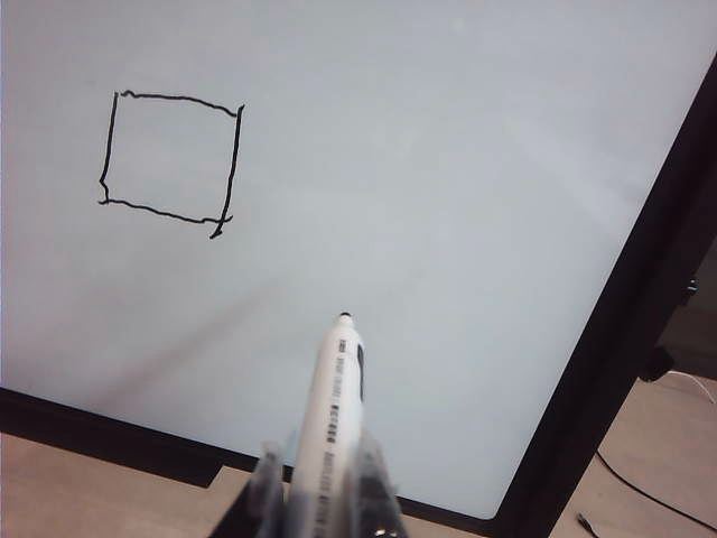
Between point (531,497) and point (159,67), the nearer to the camera turns out to be point (159,67).
Looking through the camera, point (175,182) is about 12.4 inches away.
Of point (276,177) and point (151,350), the one sitting further away is point (151,350).
